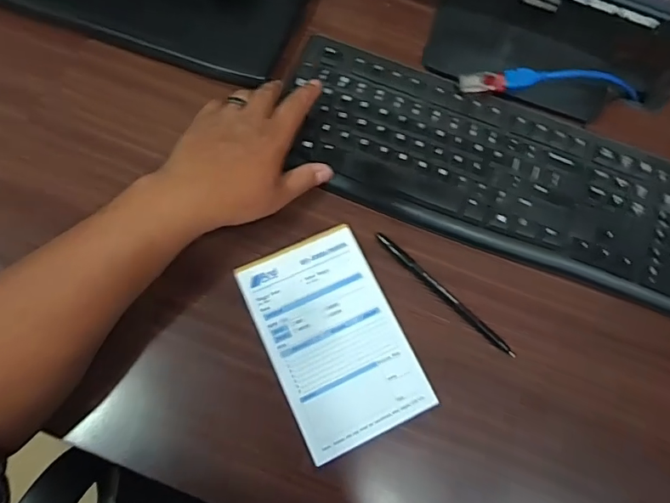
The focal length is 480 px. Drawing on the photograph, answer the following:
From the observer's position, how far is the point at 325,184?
427 mm

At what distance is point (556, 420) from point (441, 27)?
1.352ft

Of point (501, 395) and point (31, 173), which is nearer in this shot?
point (501, 395)

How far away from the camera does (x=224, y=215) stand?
368 millimetres

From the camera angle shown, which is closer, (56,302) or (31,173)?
(56,302)

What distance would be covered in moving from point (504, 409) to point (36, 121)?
503mm

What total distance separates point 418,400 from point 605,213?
24.1 centimetres

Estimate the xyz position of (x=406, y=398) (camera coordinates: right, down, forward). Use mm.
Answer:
(57, 116, 376)

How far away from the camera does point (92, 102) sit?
18.88 inches

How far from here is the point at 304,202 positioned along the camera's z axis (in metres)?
0.431

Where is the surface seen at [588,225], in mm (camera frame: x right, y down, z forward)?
(226, -23, 424)

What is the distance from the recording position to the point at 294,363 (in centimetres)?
38.0

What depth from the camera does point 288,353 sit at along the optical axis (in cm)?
38.2

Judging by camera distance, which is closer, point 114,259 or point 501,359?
point 114,259

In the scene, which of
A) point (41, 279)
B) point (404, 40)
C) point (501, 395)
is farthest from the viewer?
point (404, 40)

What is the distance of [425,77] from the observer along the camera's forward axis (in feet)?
1.528

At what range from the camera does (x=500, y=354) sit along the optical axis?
1.299 feet

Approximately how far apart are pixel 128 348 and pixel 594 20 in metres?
0.570

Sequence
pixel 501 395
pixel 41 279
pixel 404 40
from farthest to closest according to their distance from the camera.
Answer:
pixel 404 40 > pixel 501 395 > pixel 41 279

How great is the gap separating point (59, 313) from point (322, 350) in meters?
0.191

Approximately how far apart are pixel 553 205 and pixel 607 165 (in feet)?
0.240

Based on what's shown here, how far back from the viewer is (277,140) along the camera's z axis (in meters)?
0.385

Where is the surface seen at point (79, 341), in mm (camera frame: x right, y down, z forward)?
(-180, 64, 336)
